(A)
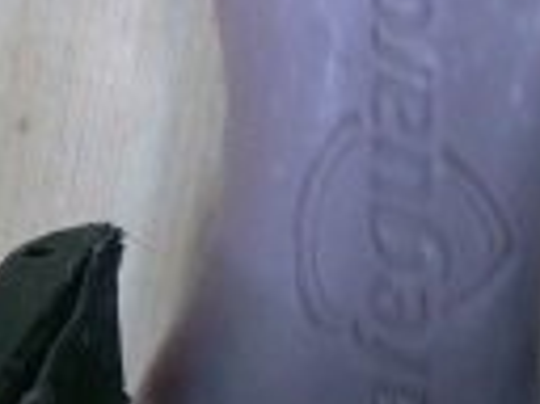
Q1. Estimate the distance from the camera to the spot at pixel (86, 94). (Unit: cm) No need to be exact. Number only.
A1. 13

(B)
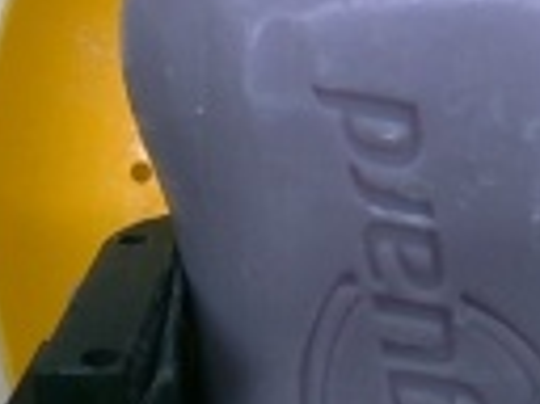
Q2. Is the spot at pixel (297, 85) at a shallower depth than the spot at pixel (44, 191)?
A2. Yes.

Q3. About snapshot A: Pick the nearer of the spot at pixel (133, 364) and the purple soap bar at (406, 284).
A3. purple soap bar at (406, 284)

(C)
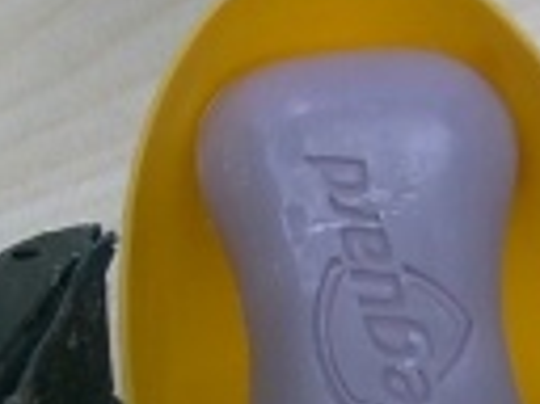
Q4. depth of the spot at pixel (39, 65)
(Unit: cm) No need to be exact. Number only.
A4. 20

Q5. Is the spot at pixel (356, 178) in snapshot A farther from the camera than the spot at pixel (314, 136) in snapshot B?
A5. Yes.

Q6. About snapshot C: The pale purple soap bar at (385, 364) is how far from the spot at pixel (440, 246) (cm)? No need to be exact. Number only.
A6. 2

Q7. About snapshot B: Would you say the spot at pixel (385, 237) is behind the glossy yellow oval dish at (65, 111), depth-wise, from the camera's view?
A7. No.

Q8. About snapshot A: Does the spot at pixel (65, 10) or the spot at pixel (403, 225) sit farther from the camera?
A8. spot at pixel (65, 10)

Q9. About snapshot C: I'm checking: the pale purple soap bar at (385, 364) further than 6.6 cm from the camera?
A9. Yes.

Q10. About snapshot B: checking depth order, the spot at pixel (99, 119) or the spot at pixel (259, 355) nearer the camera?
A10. spot at pixel (259, 355)

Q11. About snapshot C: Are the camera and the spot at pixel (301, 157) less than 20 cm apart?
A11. Yes.

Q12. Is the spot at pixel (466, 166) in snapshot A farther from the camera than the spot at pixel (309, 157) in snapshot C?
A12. No.

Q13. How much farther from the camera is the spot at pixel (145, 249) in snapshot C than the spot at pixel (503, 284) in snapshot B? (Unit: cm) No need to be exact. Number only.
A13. 7

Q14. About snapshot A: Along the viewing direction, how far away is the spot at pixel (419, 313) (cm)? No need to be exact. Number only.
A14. 10

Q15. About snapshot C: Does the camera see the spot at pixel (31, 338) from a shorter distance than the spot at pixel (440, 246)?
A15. Yes.

